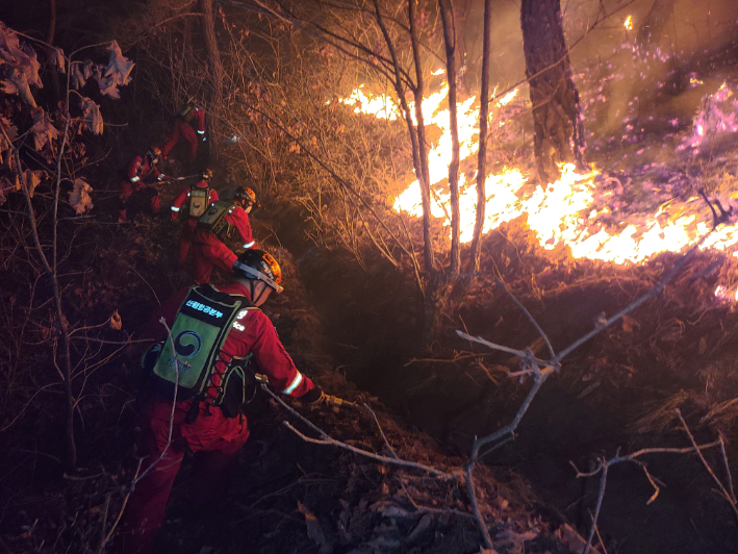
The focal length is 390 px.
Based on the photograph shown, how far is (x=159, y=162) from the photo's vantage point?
33.4 feet

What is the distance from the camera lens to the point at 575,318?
13.2ft

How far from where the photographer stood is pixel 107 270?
266 inches

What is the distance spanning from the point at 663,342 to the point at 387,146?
4231 mm

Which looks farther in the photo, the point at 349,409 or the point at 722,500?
the point at 349,409

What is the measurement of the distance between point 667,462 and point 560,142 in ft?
12.7

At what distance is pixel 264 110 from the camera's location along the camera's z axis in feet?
22.9

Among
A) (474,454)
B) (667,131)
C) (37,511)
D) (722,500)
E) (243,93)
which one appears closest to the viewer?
(474,454)

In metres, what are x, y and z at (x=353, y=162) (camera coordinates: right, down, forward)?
(-0.24, -1.73, 5.93)

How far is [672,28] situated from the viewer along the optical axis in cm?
685

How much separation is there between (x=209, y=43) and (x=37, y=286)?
6507 millimetres

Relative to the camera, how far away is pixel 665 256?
13.2 ft

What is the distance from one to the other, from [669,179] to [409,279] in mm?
3437

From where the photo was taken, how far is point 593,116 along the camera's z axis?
6700 mm

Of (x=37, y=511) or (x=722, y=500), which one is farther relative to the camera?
(x=37, y=511)

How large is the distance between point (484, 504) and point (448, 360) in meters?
1.53

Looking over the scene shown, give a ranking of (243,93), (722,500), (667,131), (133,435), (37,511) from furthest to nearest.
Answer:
(243,93), (667,131), (133,435), (37,511), (722,500)

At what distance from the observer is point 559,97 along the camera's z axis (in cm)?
501

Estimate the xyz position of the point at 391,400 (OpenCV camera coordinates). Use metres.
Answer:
(0.25, 1.38, 4.35)

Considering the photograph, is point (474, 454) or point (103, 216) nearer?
point (474, 454)

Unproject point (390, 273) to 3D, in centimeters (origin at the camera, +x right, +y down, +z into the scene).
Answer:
(33, -6, 590)

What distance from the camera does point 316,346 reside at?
5231 millimetres

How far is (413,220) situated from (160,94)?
365 inches
